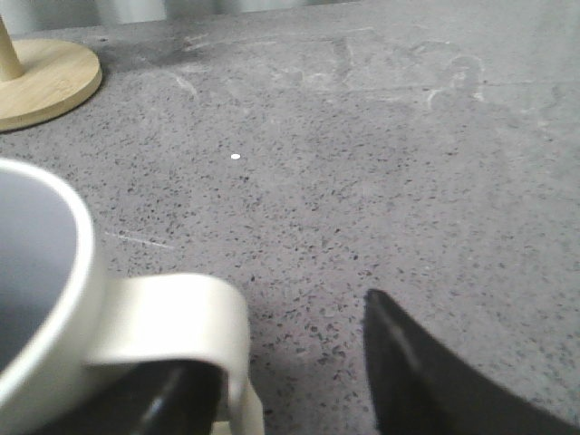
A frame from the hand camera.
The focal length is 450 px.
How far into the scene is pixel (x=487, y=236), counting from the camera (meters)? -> That's 0.212 m.
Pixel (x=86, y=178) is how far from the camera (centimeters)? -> Looks like 25.2 cm.
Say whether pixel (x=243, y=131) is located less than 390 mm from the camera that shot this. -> Yes.
